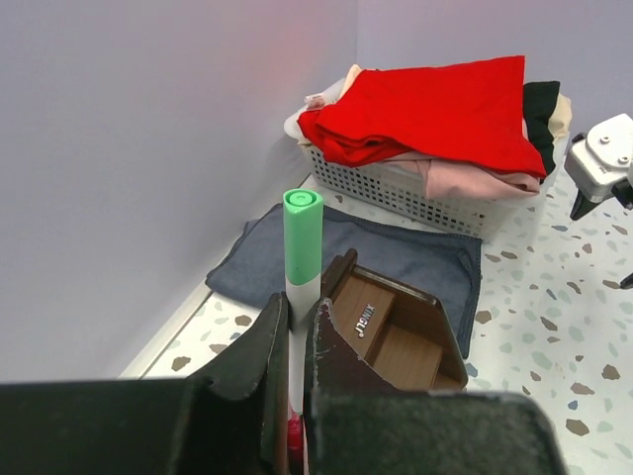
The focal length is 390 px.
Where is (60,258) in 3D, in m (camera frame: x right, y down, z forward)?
(-0.216, 0.015, 0.314)

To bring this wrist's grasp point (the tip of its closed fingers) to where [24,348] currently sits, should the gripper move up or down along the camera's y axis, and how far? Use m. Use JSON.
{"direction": "down", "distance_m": 0.063}

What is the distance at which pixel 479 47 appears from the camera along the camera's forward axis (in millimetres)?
676

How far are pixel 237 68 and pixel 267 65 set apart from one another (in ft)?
0.218

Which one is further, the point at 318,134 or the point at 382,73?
the point at 382,73

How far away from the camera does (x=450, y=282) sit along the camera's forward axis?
45.7 cm

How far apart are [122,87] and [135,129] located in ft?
0.122

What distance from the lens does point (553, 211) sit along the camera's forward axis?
1.849 ft

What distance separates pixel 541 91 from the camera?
523 millimetres

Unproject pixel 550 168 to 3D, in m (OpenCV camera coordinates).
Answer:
(0.262, -0.083, 0.440)

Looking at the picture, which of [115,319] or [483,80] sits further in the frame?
[483,80]

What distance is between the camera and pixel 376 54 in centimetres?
76.0

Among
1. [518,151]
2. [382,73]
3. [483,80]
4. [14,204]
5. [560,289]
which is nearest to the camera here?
[14,204]

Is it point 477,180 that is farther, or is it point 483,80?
point 483,80

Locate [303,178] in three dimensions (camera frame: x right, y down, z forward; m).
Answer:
(-0.033, -0.105, 0.652)

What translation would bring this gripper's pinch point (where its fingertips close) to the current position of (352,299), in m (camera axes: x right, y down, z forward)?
(0.031, 0.020, 0.144)

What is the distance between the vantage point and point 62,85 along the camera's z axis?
277 mm

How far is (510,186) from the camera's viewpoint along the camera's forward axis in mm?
394

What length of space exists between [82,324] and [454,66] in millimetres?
583

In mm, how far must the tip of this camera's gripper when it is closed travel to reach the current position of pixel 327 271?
154

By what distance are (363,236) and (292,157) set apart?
209 millimetres

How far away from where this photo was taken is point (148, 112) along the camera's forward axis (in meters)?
0.353

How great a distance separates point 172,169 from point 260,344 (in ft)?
1.157

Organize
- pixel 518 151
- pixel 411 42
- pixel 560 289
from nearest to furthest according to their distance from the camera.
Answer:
pixel 518 151, pixel 560 289, pixel 411 42

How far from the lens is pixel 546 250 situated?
507 mm

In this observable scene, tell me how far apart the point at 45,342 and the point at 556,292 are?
0.533 m

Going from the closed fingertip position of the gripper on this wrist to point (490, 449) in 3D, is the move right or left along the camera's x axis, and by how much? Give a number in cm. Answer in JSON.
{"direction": "right", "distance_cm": 2.1}
